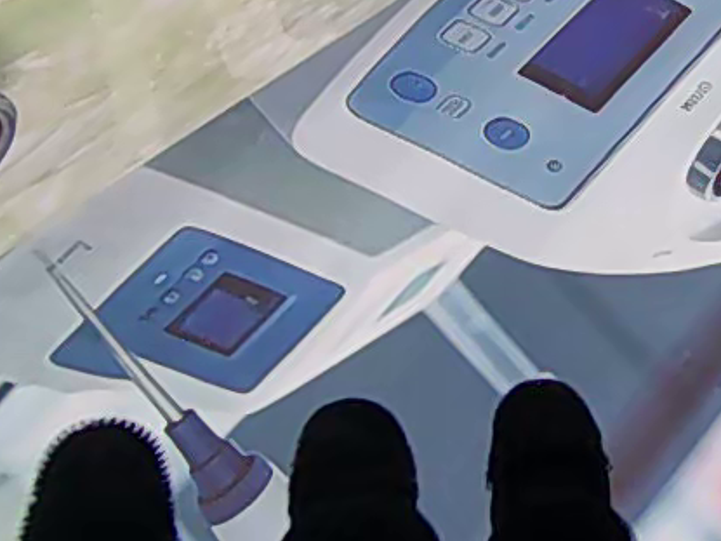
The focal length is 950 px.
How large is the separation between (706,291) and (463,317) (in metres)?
0.177

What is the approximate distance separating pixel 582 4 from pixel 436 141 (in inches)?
6.53

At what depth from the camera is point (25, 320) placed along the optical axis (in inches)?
22.85

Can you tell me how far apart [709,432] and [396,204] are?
0.841 ft

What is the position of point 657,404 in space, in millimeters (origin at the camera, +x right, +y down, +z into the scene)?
(196, 89, 611)

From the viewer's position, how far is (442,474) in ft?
1.915

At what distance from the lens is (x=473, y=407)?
1.950 ft

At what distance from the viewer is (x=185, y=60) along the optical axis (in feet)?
1.450

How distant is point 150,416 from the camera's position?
0.578 meters

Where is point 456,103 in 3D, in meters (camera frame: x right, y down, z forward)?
(0.066, -0.114, 0.645)

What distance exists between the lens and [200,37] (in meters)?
0.427

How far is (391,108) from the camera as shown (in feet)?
2.089

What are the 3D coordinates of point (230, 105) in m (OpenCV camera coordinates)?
(-0.070, -0.095, 0.563)

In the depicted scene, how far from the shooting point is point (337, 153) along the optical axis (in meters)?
0.624

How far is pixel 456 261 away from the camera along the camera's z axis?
616 mm
